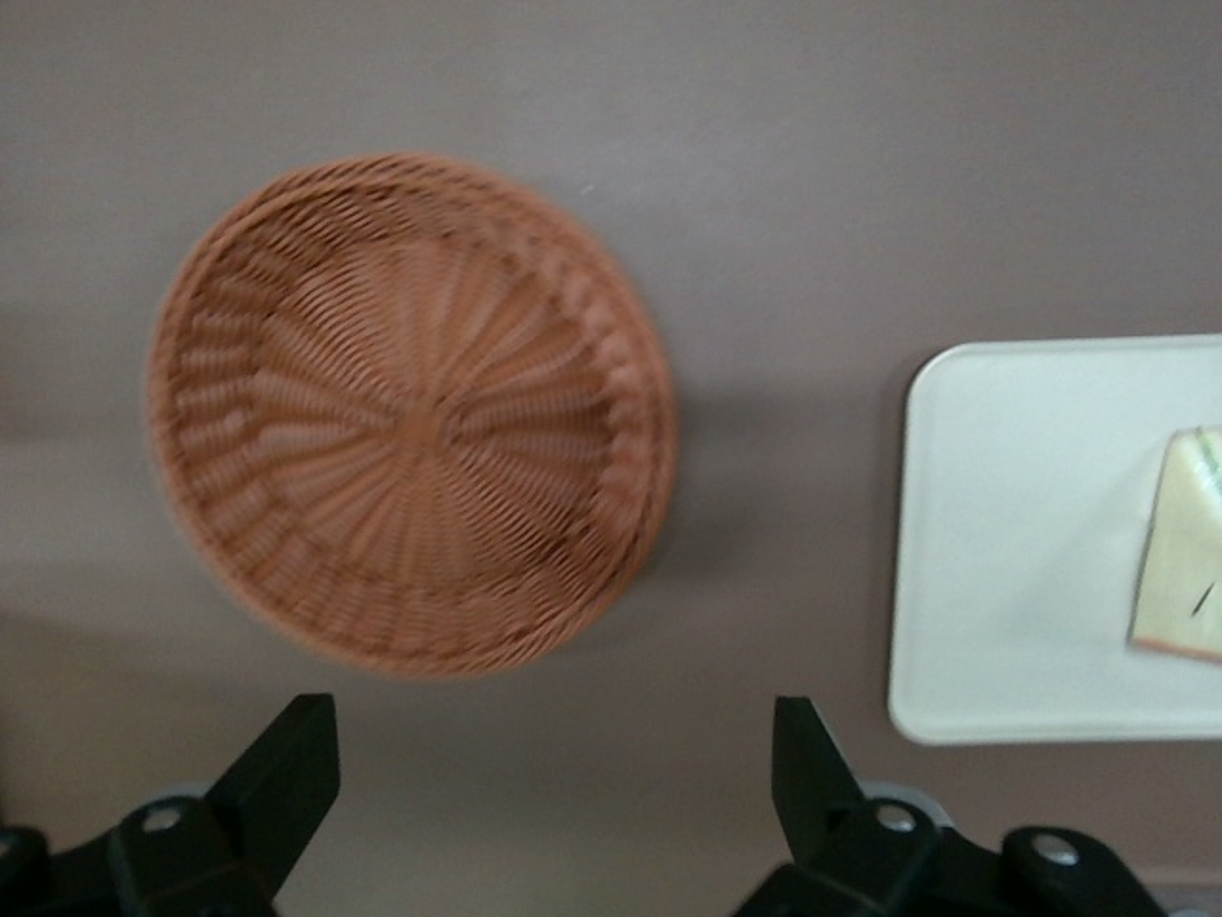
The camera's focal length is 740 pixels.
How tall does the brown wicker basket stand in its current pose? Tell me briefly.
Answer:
It stands 5.5 cm high.
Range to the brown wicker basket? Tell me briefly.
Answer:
44.4 cm or so.
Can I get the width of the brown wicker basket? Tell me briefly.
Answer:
roughly 28.9 cm
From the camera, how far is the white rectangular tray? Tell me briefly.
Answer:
It's roughly 45.3 cm from the lens.
